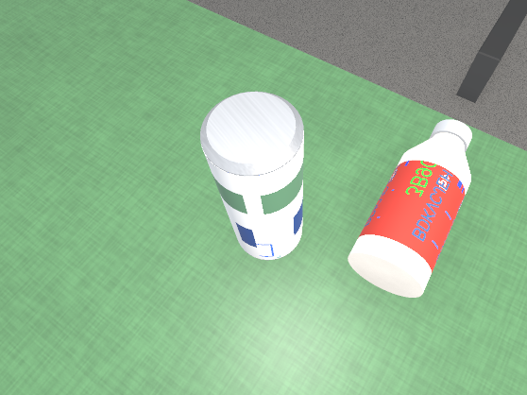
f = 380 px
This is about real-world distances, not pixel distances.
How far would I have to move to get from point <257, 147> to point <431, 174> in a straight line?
5.6 inches
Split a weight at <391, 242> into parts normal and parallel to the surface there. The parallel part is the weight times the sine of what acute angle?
13°
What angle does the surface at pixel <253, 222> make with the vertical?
0°
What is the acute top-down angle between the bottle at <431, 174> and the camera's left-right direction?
58°
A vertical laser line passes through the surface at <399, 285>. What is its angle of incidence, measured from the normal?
90°
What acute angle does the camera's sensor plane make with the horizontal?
28°
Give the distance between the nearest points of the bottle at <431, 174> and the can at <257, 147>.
1.6 inches
